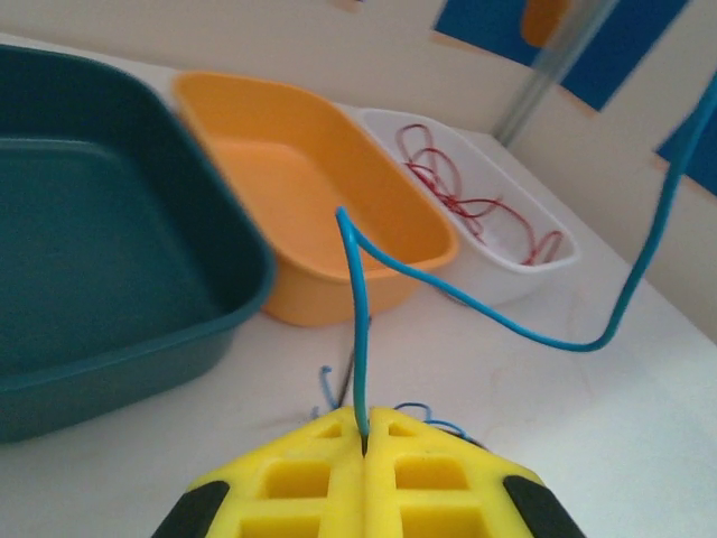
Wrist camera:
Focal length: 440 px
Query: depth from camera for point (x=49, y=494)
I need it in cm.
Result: 17.6 cm
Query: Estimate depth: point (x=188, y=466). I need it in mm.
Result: 205 mm
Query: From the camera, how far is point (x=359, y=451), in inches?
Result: 2.8 in
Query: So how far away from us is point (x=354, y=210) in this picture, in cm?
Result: 41.5 cm
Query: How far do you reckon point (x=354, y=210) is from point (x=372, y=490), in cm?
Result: 36.4 cm
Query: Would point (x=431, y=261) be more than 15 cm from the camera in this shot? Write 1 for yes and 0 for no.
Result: 1
